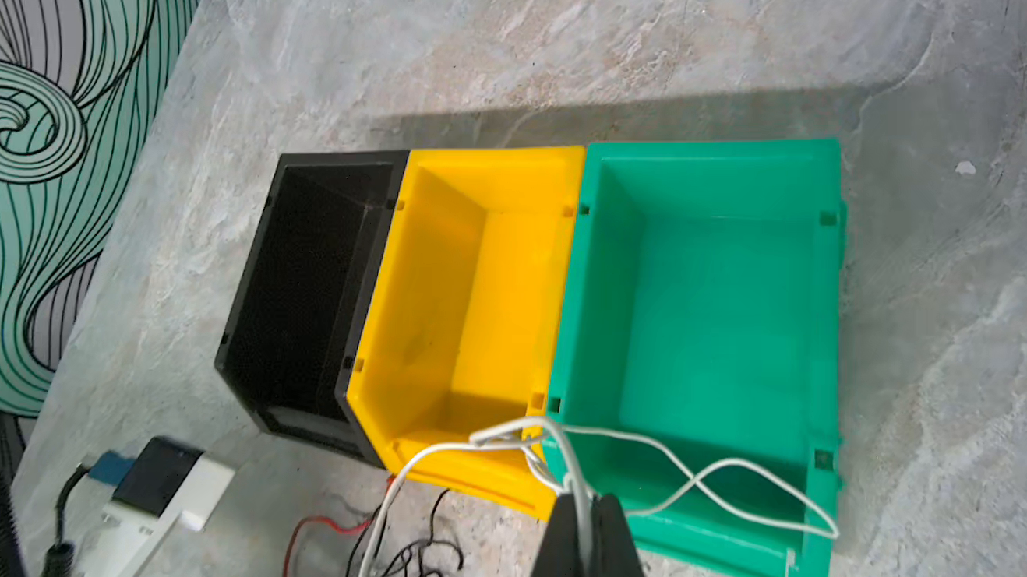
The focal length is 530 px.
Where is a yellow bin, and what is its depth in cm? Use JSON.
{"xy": [465, 304], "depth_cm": 36.4}
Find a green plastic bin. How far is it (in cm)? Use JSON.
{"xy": [699, 308], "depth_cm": 30.4}
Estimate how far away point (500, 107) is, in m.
0.413
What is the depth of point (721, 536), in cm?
23.0
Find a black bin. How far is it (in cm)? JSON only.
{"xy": [294, 328], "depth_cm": 37.9}
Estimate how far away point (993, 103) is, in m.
0.279
